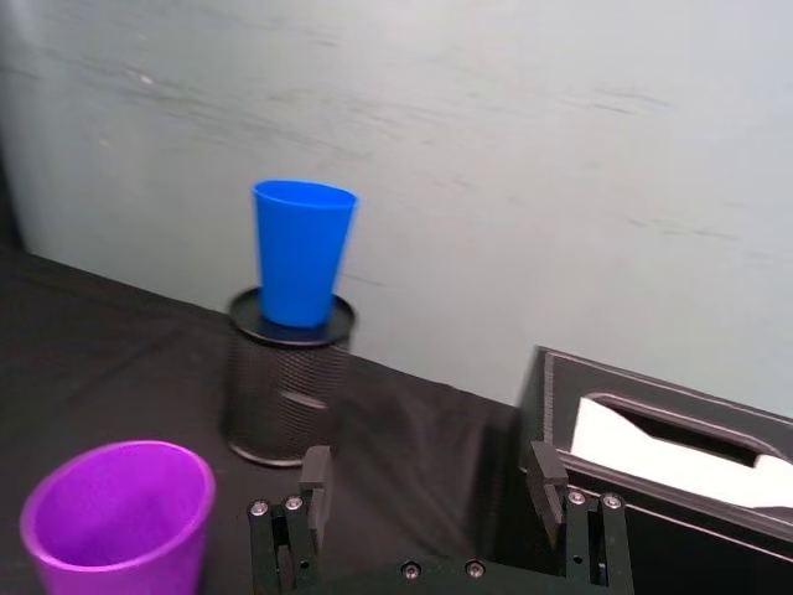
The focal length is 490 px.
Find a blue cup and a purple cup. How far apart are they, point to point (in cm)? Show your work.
Blue cup: pixel (300, 254), depth ≈ 28.2 cm
Purple cup: pixel (118, 522), depth ≈ 21.5 cm
Offset across the image ≈ 14.2 cm
Depth offset = 28.2 - 21.5 = 6.7 cm
Total distance = √(offset across the image² + depth offset²) = √(14.2² + 6.7²) = 15.7 cm
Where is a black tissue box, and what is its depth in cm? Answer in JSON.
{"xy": [669, 460], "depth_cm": 25.7}
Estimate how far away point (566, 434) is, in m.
0.260
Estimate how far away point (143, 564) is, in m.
0.164
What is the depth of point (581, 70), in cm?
59.5
